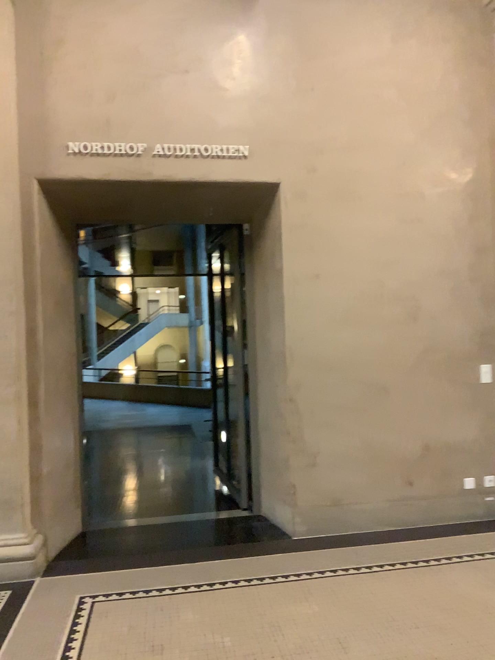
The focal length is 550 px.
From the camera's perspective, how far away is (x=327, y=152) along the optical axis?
4242 mm

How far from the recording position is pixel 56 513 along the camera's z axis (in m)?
4.02

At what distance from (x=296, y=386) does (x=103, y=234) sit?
2.13 meters

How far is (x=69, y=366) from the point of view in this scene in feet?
14.4

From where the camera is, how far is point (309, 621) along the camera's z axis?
294 centimetres

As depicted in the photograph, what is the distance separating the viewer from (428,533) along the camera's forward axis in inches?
161

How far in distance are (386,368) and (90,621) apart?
2664 millimetres

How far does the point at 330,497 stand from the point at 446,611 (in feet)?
4.33

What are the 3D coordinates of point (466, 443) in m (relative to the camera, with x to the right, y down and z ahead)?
(1.75, 0.96, 4.37)

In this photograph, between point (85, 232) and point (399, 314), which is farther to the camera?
point (85, 232)

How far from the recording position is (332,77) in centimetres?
426

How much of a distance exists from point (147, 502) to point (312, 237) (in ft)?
8.73

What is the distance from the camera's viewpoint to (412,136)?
14.3ft

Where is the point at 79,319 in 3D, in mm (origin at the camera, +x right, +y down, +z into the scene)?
(-1377, -26, 4539)

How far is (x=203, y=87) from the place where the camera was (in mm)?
4109

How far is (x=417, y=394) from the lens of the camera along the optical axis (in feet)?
14.2

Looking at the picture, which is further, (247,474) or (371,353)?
(247,474)

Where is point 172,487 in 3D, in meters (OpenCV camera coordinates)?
(-0.65, 1.45, 4.82)

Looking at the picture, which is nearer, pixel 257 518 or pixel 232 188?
pixel 232 188

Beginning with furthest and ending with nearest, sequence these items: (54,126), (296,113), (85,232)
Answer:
(85,232) > (296,113) > (54,126)

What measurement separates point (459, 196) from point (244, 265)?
5.97 ft

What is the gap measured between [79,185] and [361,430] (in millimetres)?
2790

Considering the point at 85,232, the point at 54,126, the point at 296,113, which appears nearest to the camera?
the point at 54,126
